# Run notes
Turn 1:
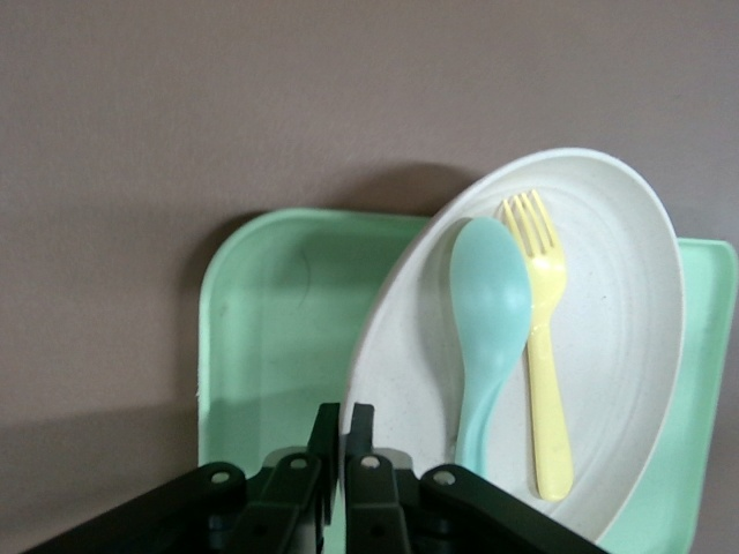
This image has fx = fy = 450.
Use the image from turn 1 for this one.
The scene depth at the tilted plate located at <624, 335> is two hundred thirty-seven millimetres.
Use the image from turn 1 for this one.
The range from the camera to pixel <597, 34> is two hundred twenty-three millimetres.
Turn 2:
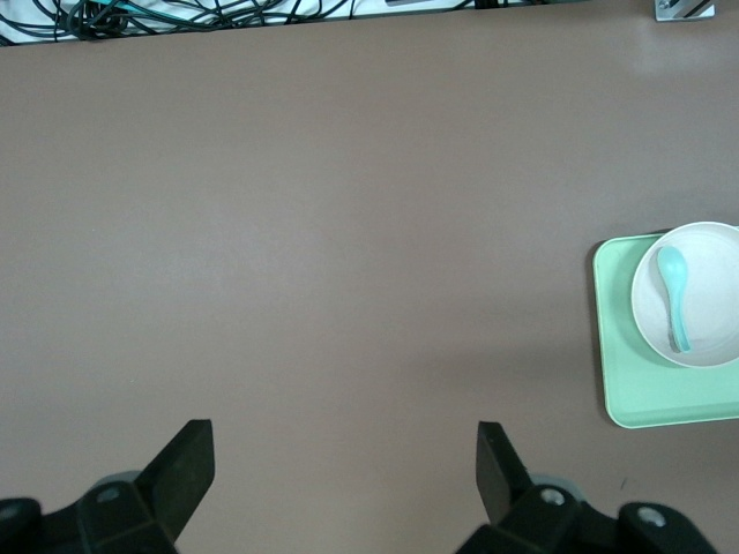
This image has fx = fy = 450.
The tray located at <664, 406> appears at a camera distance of six hundred twenty-one millimetres.
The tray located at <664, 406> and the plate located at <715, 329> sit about one hundred twenty-eight millimetres from each other.
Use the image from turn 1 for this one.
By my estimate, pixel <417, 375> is one hundred ninety-two millimetres from the camera.
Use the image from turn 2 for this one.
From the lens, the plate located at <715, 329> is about six hundred fourteen millimetres away.
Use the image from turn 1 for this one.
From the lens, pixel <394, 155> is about one hundred eighty millimetres away.
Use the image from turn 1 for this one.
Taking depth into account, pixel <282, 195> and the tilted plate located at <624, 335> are one hundred ninety-two millimetres apart.
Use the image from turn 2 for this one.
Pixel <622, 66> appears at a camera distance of six hundred thirteen millimetres.
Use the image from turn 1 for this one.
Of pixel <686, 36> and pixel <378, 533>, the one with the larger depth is pixel <686, 36>.
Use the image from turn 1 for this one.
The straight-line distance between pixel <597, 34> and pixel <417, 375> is one hundred ninety-three millimetres.
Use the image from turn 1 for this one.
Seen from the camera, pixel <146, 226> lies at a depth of one hundred forty millimetres.
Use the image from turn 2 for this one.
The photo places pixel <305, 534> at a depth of six hundred twenty-four millimetres.
